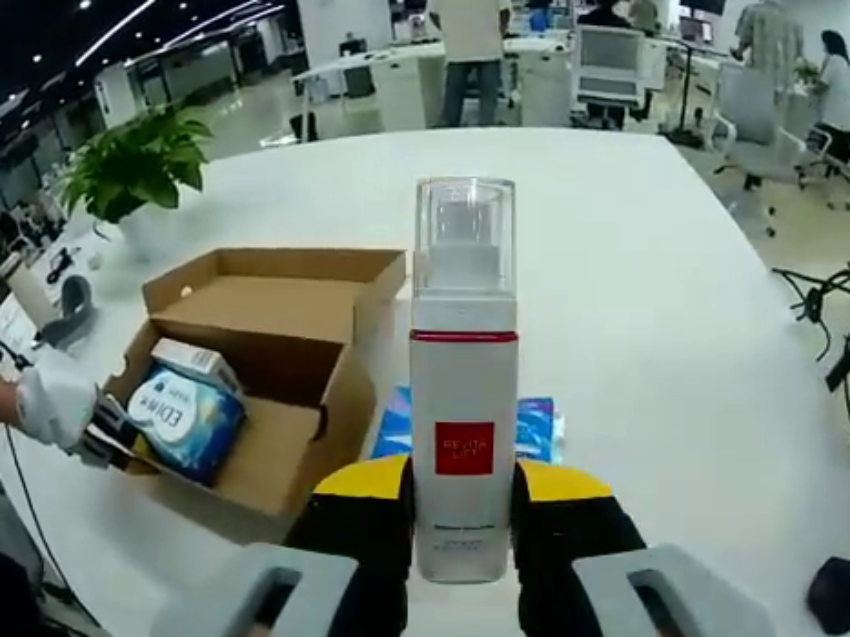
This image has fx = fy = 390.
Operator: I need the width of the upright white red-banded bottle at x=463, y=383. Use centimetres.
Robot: 2.6
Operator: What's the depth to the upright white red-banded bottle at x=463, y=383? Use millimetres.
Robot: 92
